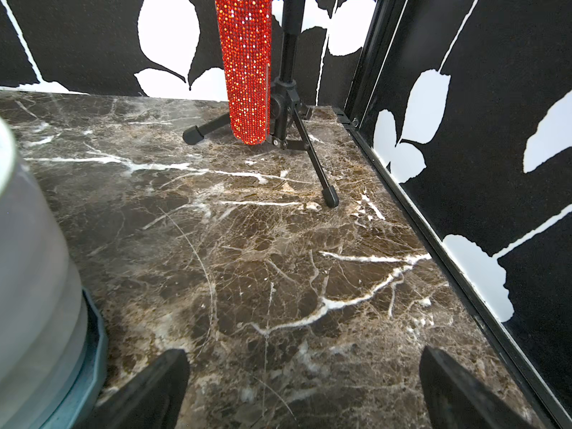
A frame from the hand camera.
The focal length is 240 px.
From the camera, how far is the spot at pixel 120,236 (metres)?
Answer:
0.205 m
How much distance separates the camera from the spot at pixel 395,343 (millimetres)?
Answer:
177 mm
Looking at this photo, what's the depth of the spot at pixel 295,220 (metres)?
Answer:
0.243 m
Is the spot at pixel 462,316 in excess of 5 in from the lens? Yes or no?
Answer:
yes
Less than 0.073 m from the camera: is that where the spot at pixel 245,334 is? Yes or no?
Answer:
no
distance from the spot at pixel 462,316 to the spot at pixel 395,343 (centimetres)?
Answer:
7.4 cm
